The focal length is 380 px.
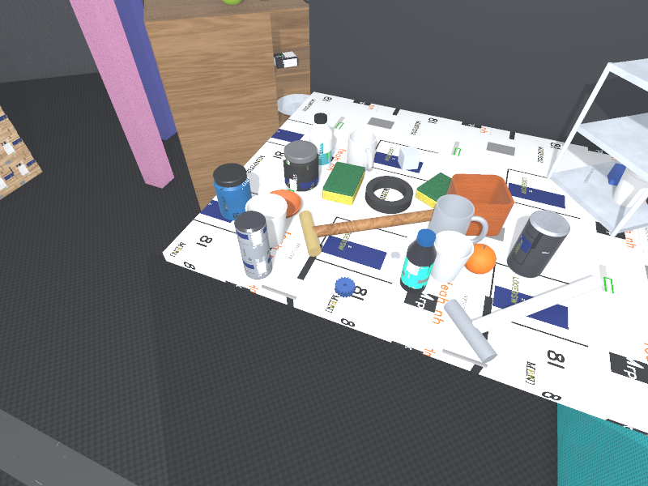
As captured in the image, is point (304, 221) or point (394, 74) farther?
point (394, 74)

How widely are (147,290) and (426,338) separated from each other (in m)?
1.585

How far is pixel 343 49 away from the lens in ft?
3.686

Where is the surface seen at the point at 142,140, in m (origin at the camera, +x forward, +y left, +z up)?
(2.127, 1.005, 0.569)

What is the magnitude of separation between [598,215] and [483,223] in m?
0.331

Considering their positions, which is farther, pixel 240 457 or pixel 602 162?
pixel 240 457

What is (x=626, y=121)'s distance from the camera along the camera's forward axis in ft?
2.814

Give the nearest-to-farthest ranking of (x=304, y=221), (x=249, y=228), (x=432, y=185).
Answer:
1. (x=249, y=228)
2. (x=304, y=221)
3. (x=432, y=185)

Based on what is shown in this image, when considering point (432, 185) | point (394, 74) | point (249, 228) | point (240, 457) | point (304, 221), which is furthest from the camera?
point (240, 457)

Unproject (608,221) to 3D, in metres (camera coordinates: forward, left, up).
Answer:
(0.828, -0.615, 0.046)

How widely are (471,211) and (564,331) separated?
259 millimetres

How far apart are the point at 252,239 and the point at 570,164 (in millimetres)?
857

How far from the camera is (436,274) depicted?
28.25 inches

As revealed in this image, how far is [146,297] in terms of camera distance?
5.979 ft

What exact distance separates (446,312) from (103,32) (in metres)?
1.922

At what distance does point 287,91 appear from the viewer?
5.815 feet

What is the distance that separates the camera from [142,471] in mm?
1330

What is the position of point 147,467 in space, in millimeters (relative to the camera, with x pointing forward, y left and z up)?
(1337, 617, -784)

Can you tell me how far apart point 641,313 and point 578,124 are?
1.372ft

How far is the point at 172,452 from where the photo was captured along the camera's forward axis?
1.371 meters

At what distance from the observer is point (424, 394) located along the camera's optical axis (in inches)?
59.85

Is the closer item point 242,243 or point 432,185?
point 242,243

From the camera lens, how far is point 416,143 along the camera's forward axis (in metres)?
1.051
